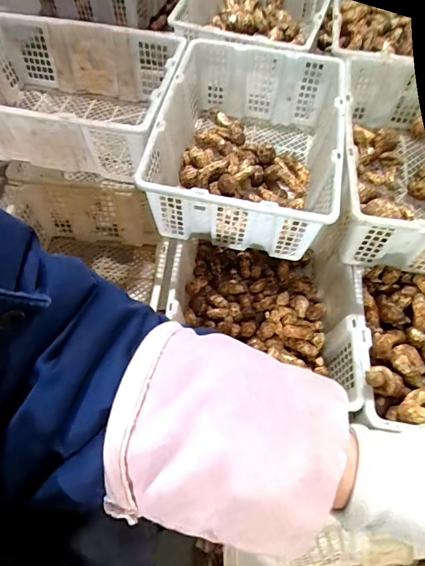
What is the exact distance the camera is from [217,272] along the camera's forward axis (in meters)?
0.96

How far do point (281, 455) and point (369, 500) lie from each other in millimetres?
57

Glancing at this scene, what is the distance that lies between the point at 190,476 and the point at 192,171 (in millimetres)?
721

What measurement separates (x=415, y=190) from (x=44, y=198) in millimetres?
837

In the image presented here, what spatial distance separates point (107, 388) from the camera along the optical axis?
0.23m

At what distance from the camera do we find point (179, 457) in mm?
215

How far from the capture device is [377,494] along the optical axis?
0.22 m

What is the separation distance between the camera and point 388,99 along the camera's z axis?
0.98 metres

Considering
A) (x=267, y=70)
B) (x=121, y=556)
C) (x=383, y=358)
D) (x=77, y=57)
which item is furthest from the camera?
(x=77, y=57)

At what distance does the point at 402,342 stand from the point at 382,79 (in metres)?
0.62

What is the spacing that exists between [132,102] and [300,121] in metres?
0.45

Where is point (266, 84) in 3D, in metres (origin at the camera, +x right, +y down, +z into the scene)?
(0.134, -0.490, 0.990)

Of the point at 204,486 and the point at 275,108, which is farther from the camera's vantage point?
the point at 275,108

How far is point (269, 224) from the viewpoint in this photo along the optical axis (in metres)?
0.73

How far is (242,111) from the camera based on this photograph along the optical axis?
3.423ft

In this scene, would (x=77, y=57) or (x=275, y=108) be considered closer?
(x=275, y=108)

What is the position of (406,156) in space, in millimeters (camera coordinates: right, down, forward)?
(459, -300, 950)

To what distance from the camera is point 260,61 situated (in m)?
0.94

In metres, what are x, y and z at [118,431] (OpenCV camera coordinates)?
(-0.052, 0.082, 0.220)

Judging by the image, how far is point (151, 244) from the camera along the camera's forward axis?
1.04 m

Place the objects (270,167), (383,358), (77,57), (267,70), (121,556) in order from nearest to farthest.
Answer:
(121,556), (383,358), (270,167), (267,70), (77,57)

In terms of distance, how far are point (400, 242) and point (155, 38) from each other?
74.6 cm

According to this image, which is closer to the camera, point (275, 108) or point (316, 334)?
point (316, 334)
